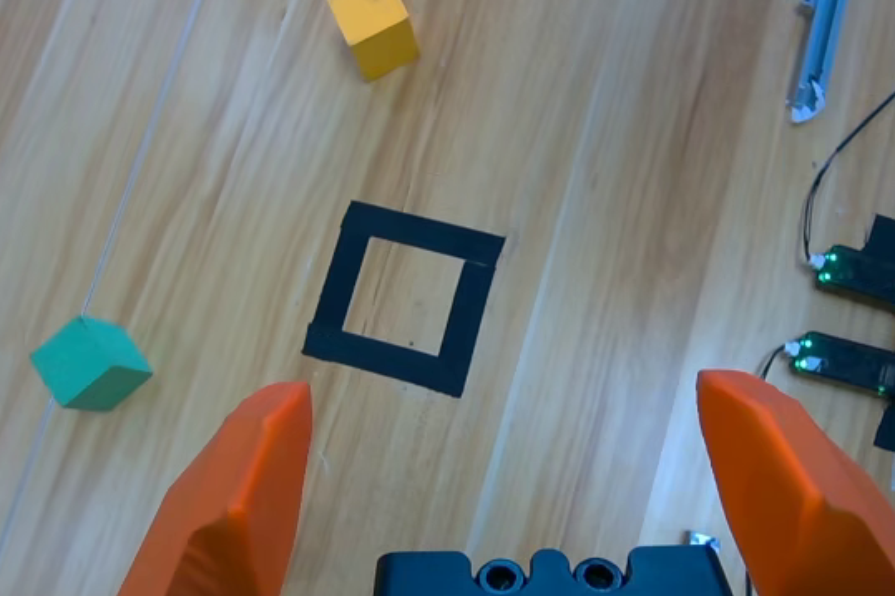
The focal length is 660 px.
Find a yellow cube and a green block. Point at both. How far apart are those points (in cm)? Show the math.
Yellow cube: pixel (369, 9), depth ≈ 39.1 cm
Green block: pixel (92, 366), depth ≈ 37.6 cm
Difference in the image plane ≈ 26.7 cm
Depth difference = 39.1 - 37.6 = 1.5 cm
Total distance = √(difference in the image plane² + depth difference²) = √(26.7² + 1.5²) = 26.7 cm
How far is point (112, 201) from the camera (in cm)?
43.7
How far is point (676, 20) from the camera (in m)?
0.407
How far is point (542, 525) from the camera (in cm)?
37.0
